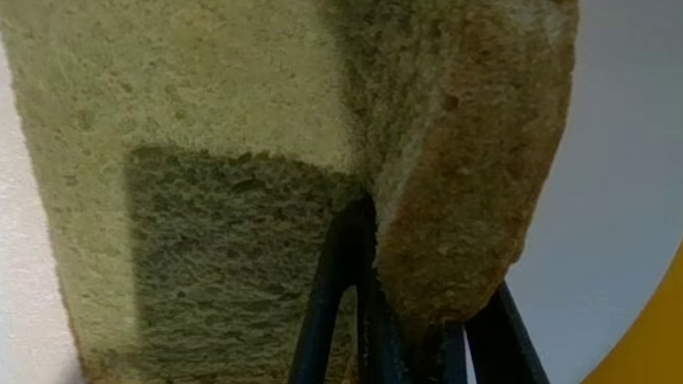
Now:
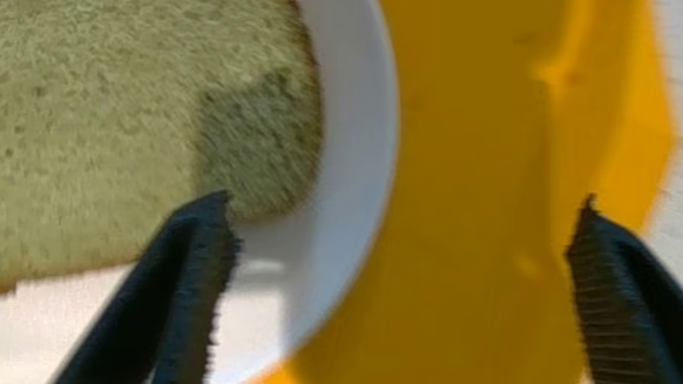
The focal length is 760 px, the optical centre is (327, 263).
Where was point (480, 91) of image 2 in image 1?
out of view
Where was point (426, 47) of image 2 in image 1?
out of view
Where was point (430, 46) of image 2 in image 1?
out of view
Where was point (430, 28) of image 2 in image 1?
out of view
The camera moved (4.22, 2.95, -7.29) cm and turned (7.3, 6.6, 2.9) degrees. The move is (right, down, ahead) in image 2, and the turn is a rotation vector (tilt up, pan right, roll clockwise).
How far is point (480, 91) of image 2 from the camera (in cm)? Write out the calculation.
In image 1: out of view, so can't triangulate
Estimated depth ~ 27.4 cm
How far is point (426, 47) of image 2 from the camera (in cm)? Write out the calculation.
In image 1: out of view, so can't triangulate
Estimated depth ~ 26.8 cm
